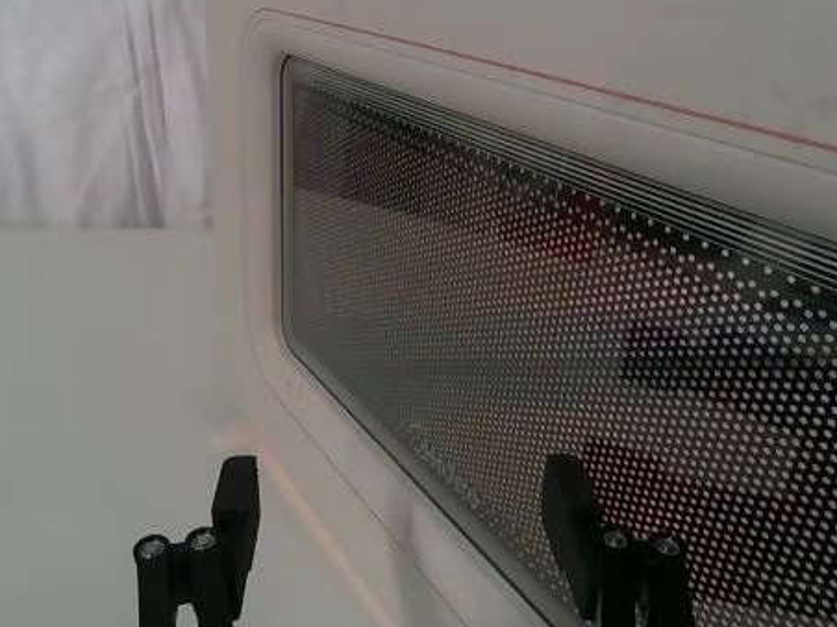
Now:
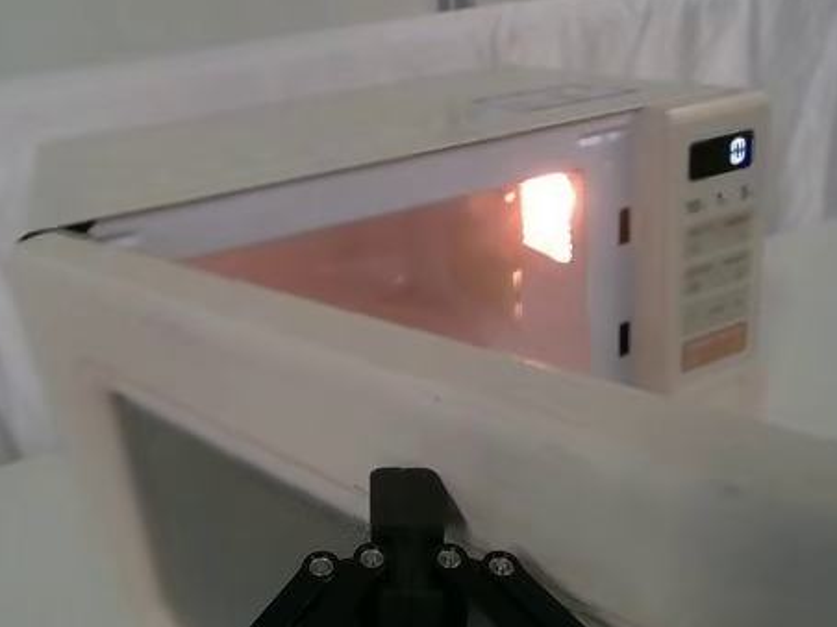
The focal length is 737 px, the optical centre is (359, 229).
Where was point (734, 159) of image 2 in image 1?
out of view
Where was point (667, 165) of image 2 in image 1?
out of view
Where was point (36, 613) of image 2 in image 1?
[151, 340]
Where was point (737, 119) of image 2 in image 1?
out of view
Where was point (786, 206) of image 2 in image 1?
out of view
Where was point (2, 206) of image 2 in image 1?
out of view
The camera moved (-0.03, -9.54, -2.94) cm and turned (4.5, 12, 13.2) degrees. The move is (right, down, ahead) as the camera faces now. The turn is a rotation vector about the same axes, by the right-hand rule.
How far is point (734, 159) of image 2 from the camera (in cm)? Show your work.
Same point in image 1: out of view, so can't triangulate
Depth ~ 44.5 cm
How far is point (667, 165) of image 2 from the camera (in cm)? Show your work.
Same point in image 1: out of view, so can't triangulate
Depth ~ 42.4 cm
